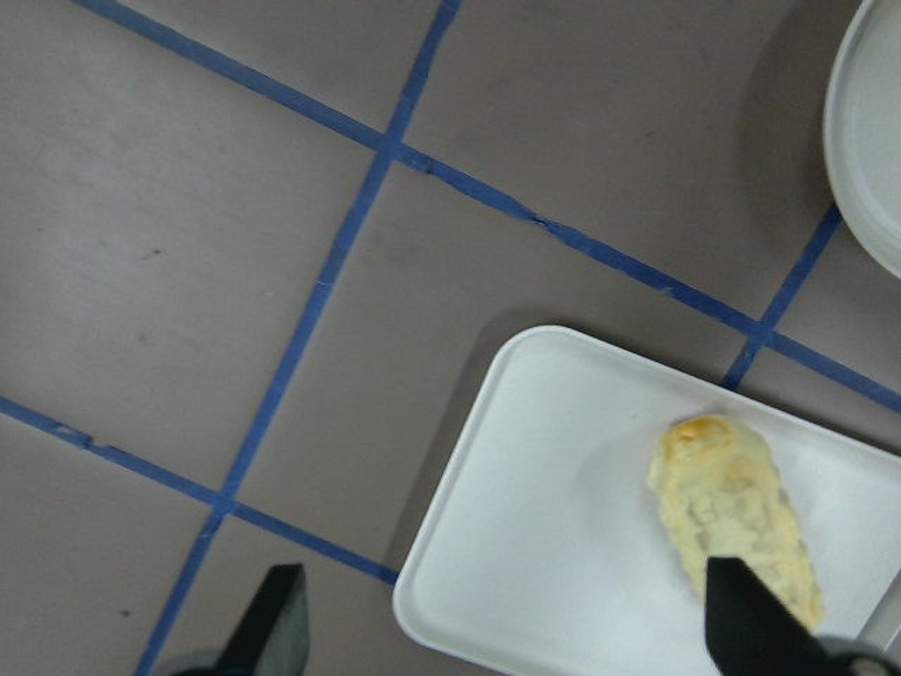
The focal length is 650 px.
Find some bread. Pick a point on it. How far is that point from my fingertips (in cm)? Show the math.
Where the fingertips would meet: at (501, 573), depth ~ 16.0 cm
Bread: at (714, 478), depth ~ 35.2 cm
Forward = object depth - fingertip depth = 35.2 - 16.0 = 19.2 cm
Right of the fingertips ~ 12.9 cm
Down from the fingertips ~ 1.8 cm
Distance = sqrt(forward**2 + right**2 + down**2) = sqrt(19.2**2 + 12.9**2 + 1.8**2) = 23.2 cm
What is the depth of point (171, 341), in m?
0.38
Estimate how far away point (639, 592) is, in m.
0.41
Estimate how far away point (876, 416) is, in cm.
38.6
